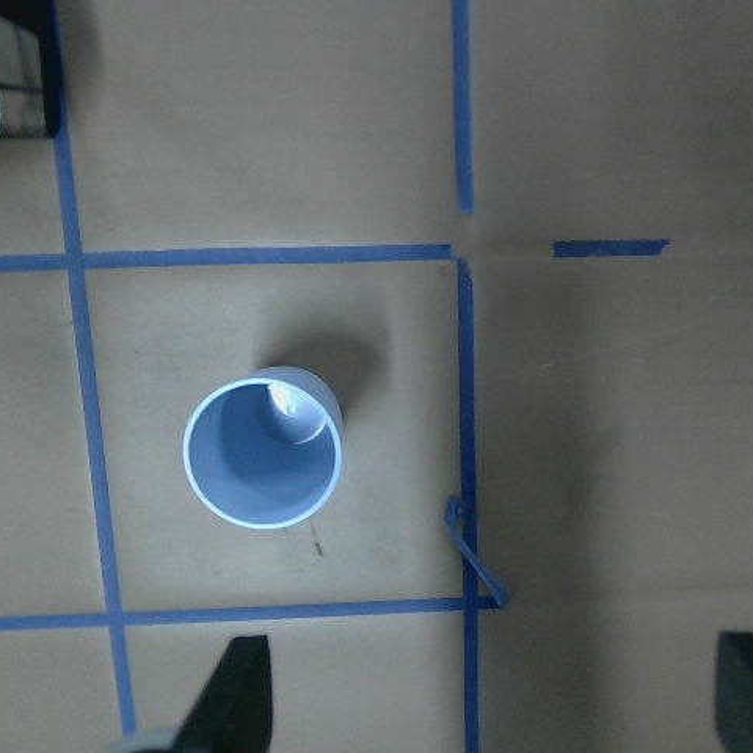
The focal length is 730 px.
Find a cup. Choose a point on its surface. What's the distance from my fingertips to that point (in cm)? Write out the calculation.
Where the fingertips would meet: at (496, 640), depth: about 16.0 cm
Cup: at (264, 440), depth: about 46.3 cm
Ahead = object depth - fingertip depth = 46.3 - 16.0 = 30.3 cm
Right of the fingertips: about -12.6 cm
Down from the fingertips: about -1.7 cm
Straight-line distance = sqrt(ahead^2 + right^2 + down^2) = sqrt(30.3^2 + (-12.6)^2 + (-1.7)^2) = 32.9 cm
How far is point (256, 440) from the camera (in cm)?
45.4
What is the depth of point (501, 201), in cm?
44.9
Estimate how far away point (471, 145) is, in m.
0.442
